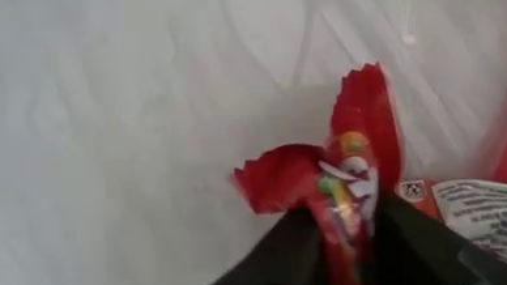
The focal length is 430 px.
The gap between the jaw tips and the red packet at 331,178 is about 2.2cm.
